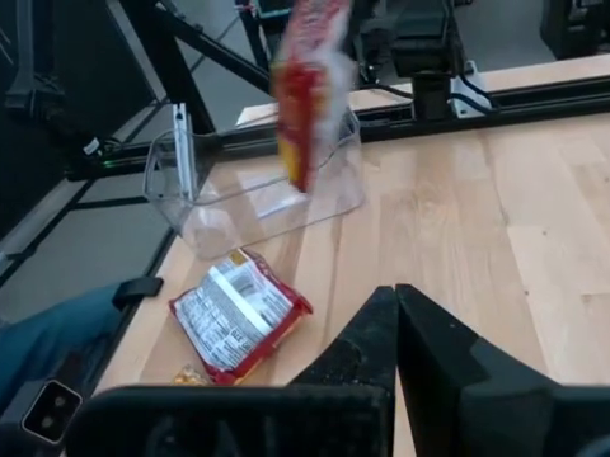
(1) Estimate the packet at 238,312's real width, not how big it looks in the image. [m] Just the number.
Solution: 0.097
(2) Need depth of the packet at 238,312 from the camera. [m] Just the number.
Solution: 0.380
